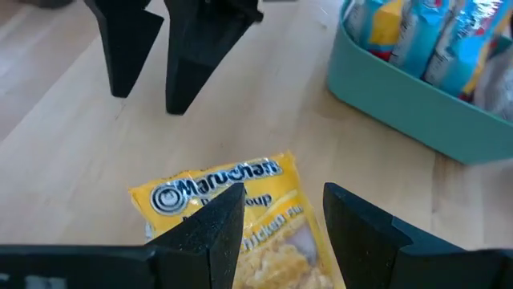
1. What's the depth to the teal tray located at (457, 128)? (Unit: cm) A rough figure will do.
About 21 cm
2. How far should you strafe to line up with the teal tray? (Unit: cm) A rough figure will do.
Right 15 cm
